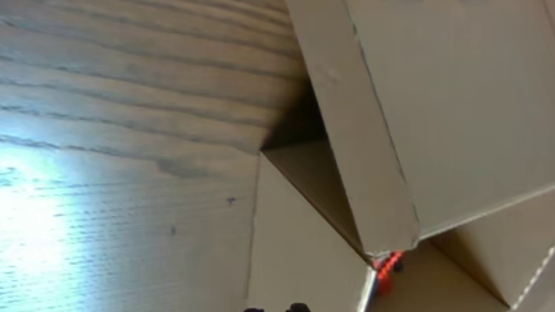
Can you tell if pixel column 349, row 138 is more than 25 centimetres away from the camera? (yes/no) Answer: no
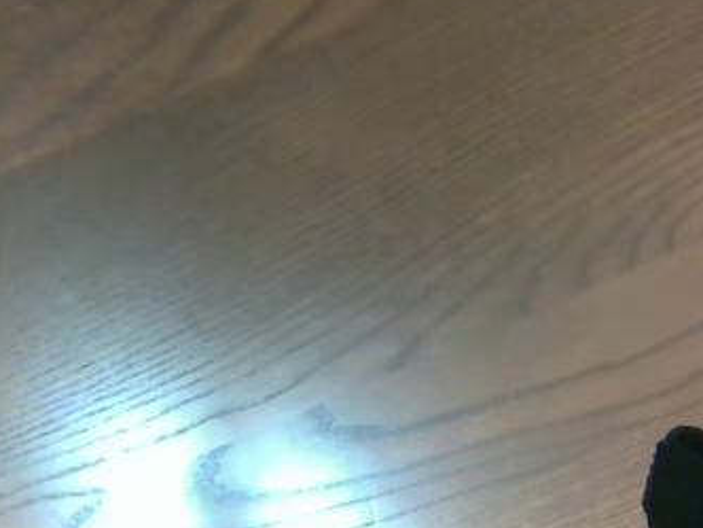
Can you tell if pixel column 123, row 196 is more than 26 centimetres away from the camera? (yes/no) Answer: yes
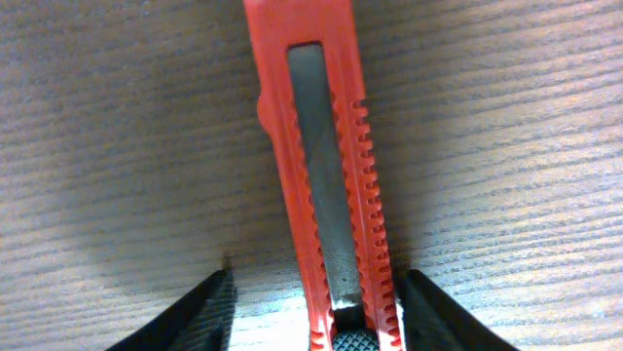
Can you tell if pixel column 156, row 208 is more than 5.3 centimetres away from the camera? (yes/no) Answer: yes
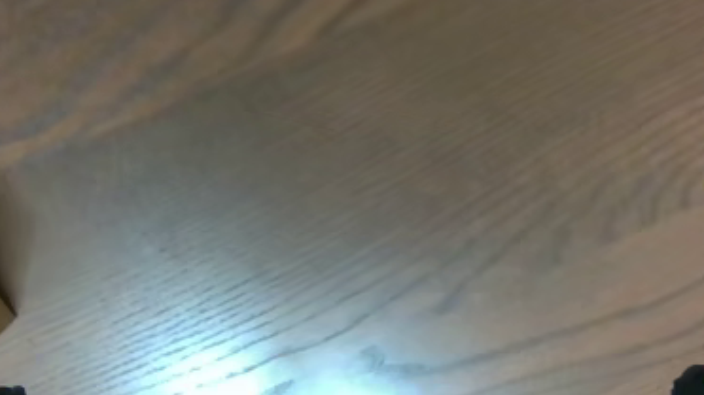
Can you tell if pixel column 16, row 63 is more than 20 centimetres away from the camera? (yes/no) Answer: yes
